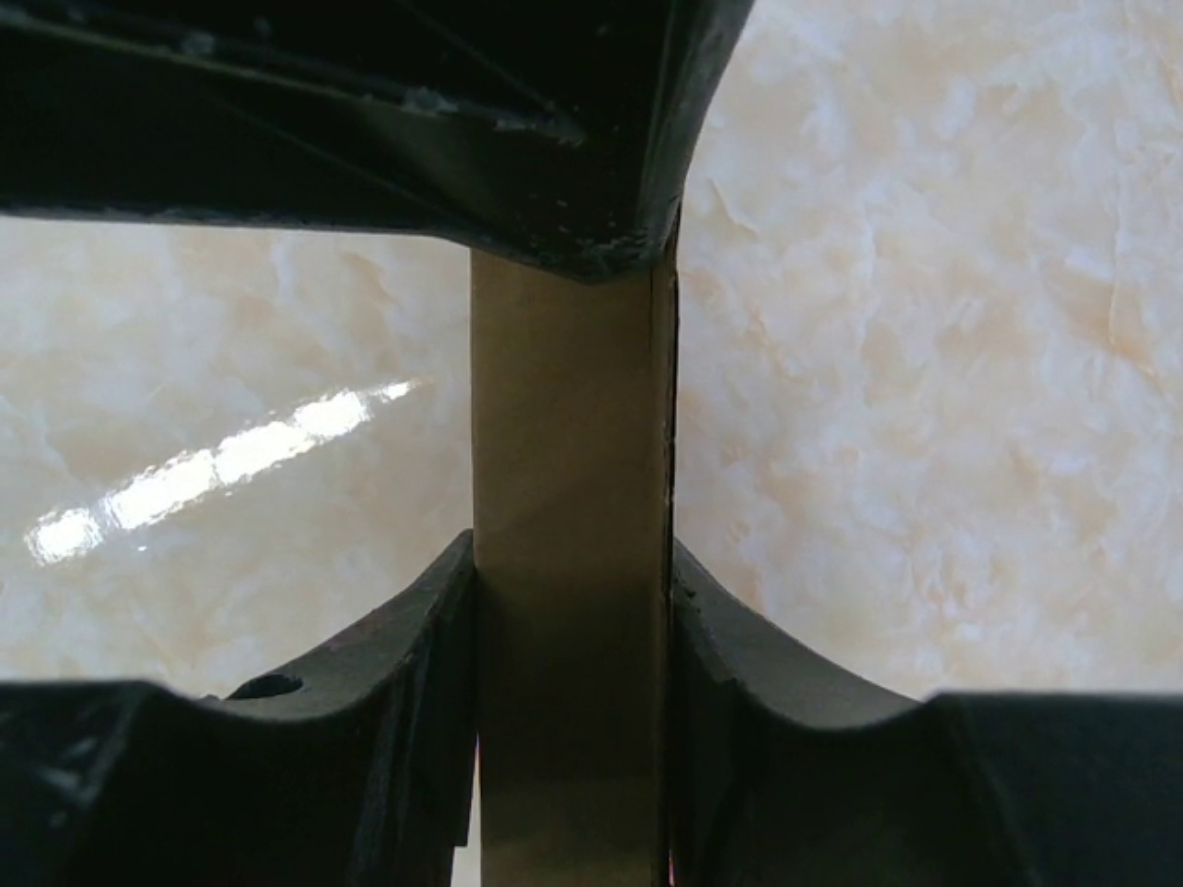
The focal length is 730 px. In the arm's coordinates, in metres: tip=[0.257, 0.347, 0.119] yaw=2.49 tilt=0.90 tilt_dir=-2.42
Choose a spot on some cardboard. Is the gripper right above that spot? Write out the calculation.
Cardboard: pixel (573, 359)
Where the gripper would land: (573, 547)
Offset right in the image ≈ -0.007 m
Offset up in the image ≈ 0.035 m
Image right, in the arm's axes = (cos(yaw), sin(yaw)) = (cos(2.49), sin(2.49)) = (-0.795, 0.606)
Image up, in the arm's axes = (-sin(yaw), cos(yaw)) = (-0.606, -0.795)
Move = offset right × image right + offset up × image up = -0.007 × (-0.795, 0.606) + 0.035 × (-0.606, -0.795) = (-0.016, -0.032) m
Goal = tip + move = (0.257, 0.347) + (-0.016, -0.032) = (0.241, 0.315) m
Length of the move = √((-0.016)² + (-0.032)²) = 0.036 m
Lined up (within 0.02 m)? 0.036 ≥ 0.02, so no
